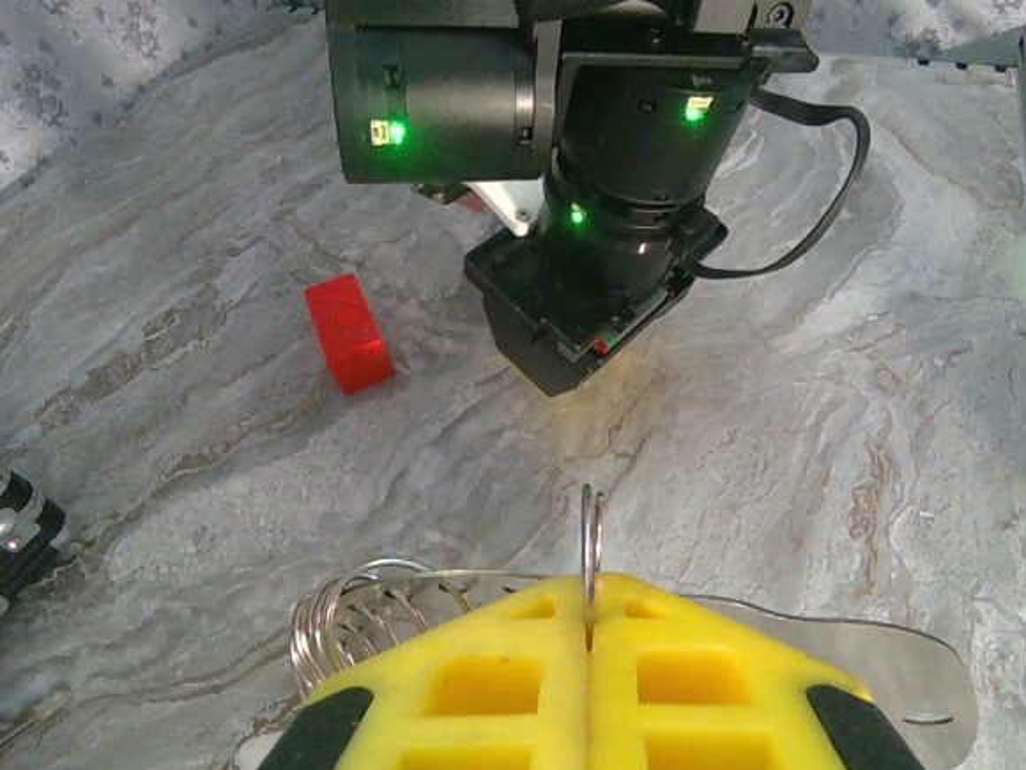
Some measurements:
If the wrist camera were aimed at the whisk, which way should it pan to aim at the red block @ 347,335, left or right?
Left.
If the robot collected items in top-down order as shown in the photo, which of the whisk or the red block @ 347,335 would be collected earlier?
The red block.
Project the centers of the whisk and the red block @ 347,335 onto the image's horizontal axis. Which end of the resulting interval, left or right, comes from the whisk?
Right.
